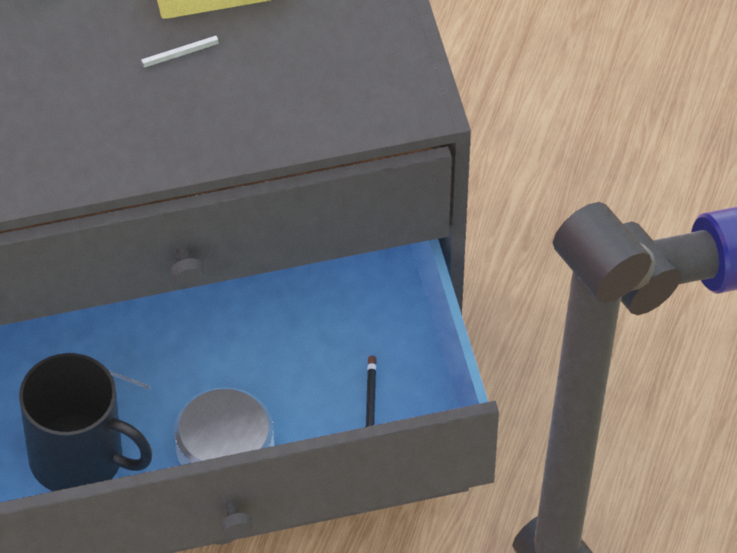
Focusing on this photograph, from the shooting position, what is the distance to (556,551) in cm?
309.0

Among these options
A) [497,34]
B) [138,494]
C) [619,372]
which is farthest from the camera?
[497,34]

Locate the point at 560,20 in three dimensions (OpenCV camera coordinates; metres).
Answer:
(0.202, -0.268, 3.607)

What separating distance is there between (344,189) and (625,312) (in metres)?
0.62

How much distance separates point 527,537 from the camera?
10.244 ft

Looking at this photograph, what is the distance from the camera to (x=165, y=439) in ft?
9.80

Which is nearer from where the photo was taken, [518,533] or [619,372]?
[518,533]

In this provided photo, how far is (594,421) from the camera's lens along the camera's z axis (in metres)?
2.92

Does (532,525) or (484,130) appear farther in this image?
(484,130)

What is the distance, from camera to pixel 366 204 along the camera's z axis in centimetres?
288.0

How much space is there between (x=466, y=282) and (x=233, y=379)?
1.513 ft

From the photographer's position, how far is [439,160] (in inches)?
112.33

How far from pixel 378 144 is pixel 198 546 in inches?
17.88

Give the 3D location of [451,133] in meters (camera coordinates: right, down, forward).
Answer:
(0.069, -0.119, 2.848)

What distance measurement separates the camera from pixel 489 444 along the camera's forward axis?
9.551 feet

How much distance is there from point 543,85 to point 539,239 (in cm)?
19.3

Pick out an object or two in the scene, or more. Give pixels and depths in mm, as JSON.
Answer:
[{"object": "pen", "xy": [371, 391], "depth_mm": 3008}]

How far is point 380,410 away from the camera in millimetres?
3006
